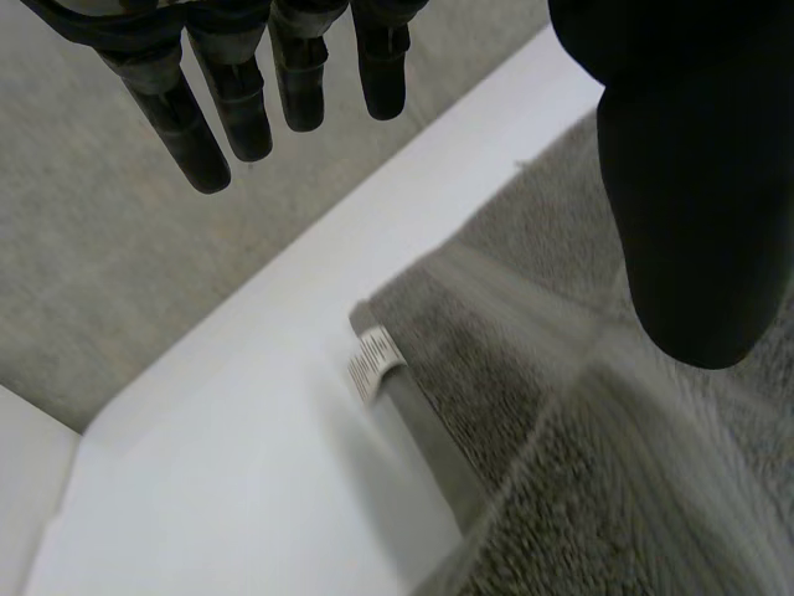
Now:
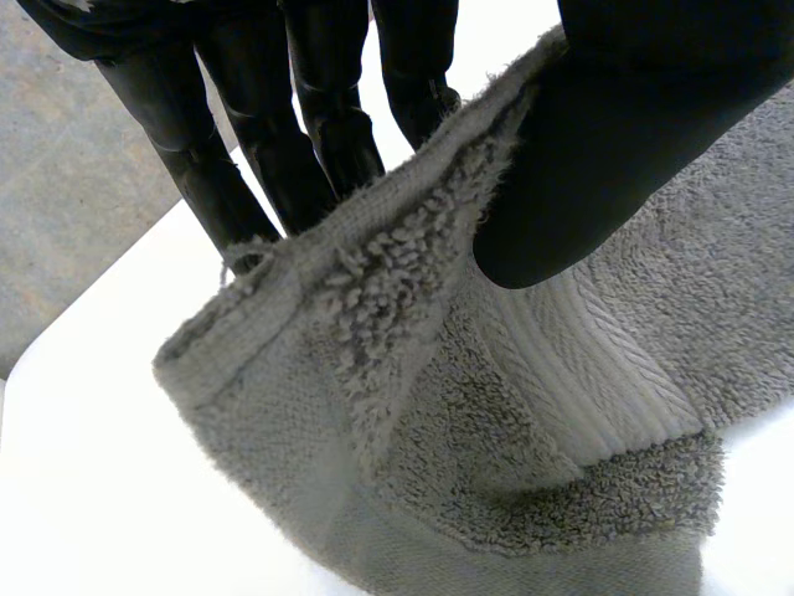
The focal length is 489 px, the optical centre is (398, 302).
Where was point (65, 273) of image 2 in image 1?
[145, 339]
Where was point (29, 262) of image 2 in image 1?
[116, 328]
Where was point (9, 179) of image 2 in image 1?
[109, 255]
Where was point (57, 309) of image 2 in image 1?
[134, 372]
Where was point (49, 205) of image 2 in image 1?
[138, 278]
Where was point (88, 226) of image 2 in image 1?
[170, 297]
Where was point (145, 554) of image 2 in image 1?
out of view
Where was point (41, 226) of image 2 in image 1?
[130, 296]
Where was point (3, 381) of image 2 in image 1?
[79, 435]
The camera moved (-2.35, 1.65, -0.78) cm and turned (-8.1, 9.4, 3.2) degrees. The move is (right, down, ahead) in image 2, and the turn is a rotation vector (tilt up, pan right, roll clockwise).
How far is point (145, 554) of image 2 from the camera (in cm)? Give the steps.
Match in image 1: out of view, so can't triangulate
Estimated depth ≈ 25.0 cm
